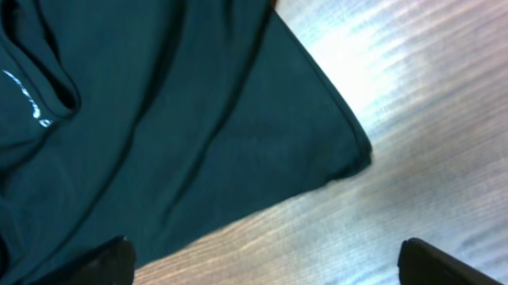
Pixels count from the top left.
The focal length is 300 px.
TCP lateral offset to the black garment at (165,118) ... left by 9 cm
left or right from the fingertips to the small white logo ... left
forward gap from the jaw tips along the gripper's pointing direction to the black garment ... 18 cm
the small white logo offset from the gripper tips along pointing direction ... 20 cm
